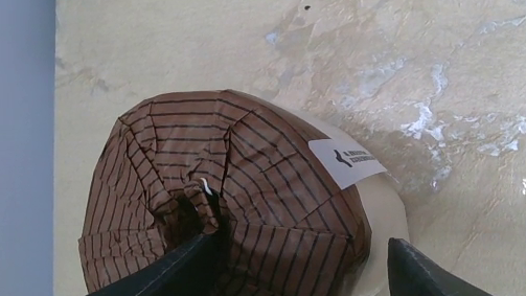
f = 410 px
Distance from the fingertips to the brown-topped roll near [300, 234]: 0.9 inches.
